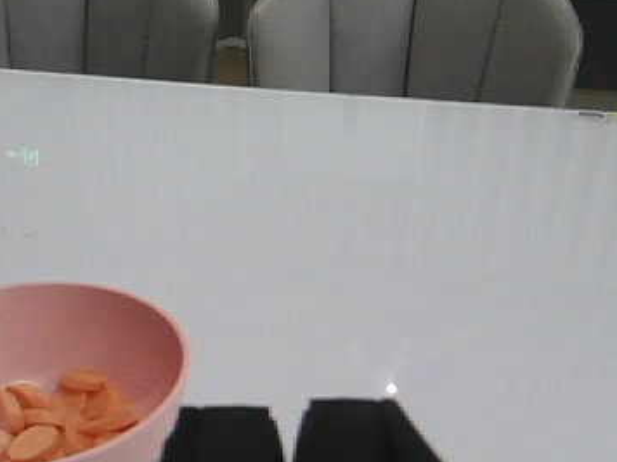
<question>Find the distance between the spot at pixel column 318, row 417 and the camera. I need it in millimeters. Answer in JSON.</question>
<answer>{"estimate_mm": 112}</answer>
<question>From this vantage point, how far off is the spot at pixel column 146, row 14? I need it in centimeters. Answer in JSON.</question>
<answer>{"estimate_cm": 131.5}</answer>
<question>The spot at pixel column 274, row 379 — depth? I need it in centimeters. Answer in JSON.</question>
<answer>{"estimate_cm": 44.0}</answer>
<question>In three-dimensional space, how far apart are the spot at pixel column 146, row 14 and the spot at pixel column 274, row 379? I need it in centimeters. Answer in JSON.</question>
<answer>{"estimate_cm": 99.5}</answer>
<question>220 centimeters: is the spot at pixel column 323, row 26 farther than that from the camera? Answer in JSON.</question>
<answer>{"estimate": false}</answer>
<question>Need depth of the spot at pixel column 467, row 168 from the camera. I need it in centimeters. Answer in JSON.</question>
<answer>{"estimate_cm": 72.5}</answer>
